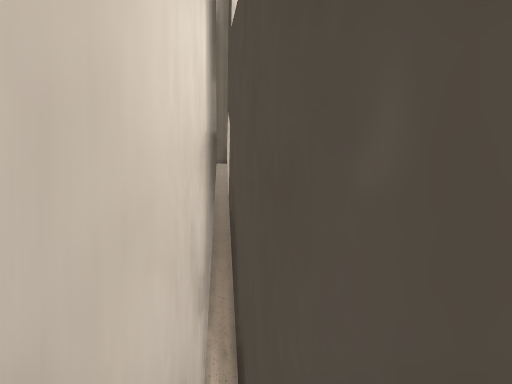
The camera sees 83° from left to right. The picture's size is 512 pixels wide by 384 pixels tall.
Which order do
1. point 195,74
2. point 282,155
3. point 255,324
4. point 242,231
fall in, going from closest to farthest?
point 282,155
point 255,324
point 195,74
point 242,231

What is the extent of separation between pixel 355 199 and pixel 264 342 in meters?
0.445

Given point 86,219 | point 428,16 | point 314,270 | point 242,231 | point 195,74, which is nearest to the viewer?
point 428,16

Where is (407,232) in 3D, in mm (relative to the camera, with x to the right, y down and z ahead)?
(64, 17, 123)

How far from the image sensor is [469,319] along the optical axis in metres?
0.092

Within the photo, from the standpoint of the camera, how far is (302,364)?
0.280 meters

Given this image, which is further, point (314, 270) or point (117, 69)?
point (314, 270)

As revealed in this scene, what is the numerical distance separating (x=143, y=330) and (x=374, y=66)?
0.284 meters

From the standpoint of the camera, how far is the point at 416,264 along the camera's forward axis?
11.7 cm

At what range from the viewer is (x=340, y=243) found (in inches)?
7.55

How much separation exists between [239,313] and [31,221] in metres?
1.230

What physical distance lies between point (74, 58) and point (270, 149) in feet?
1.126

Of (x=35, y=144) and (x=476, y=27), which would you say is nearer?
(x=476, y=27)

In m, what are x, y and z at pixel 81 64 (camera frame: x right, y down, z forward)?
(-0.090, -0.066, 0.151)

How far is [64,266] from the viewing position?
5.31 inches

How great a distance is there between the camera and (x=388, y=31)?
0.451 ft

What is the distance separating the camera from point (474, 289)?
0.090 meters

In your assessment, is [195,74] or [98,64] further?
[195,74]

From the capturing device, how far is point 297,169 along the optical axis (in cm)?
30.1

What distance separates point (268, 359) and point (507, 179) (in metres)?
0.490

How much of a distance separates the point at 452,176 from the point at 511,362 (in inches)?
2.17

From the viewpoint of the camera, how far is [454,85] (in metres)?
0.098

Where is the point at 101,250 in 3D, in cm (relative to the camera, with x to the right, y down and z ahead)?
(-9.4, 3.5, 17.7)
